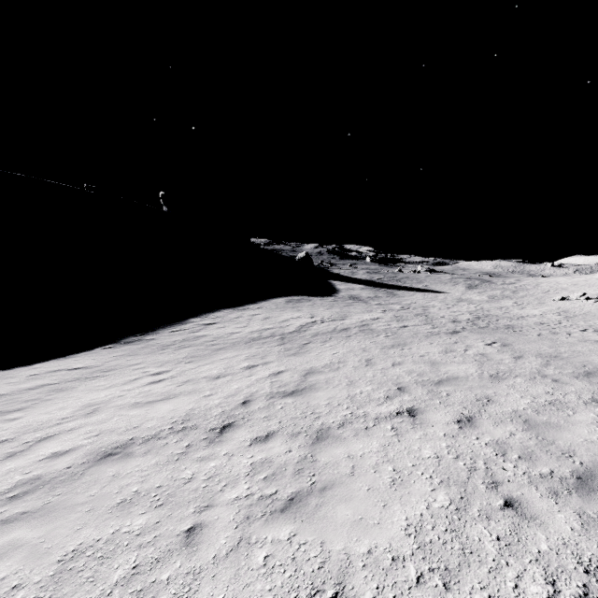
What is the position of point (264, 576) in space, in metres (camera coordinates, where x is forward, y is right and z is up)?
(3.20, -0.36, -2.97)

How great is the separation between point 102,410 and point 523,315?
24.9m

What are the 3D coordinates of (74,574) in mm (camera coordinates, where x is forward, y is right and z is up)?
(3402, -2557, -3131)

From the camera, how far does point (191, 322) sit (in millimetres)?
20391

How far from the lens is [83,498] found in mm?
4746

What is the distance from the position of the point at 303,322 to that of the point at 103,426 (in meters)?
13.2

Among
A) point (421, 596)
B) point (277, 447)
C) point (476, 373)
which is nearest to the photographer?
point (421, 596)

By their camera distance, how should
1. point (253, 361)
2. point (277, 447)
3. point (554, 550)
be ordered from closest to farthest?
point (554, 550), point (277, 447), point (253, 361)

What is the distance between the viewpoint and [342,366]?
1032 cm

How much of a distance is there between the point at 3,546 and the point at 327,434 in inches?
195

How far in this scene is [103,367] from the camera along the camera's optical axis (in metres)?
12.4

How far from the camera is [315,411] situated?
713 centimetres

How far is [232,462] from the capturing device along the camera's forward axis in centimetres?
544

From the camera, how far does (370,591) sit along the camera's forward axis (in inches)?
116

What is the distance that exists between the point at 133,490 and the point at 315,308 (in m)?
20.6

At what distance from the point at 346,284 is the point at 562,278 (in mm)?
31935

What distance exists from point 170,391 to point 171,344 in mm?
7072

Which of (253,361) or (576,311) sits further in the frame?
(576,311)

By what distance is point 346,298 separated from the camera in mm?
34281

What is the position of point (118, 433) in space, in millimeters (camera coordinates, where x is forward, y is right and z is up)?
(6852, -4143, -3072)

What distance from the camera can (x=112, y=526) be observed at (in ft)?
13.4

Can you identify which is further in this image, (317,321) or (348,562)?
(317,321)

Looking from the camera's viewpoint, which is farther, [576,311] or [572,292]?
[572,292]
